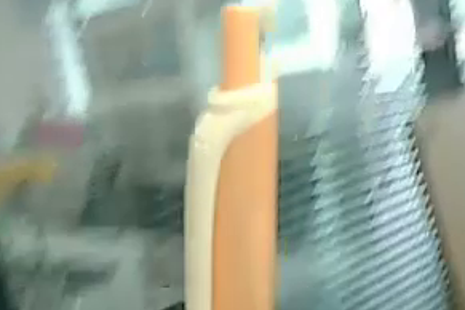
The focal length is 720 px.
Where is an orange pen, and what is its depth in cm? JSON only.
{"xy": [234, 151], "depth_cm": 12.0}
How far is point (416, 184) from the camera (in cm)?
116.1
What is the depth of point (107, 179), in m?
0.80
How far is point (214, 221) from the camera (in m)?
0.12
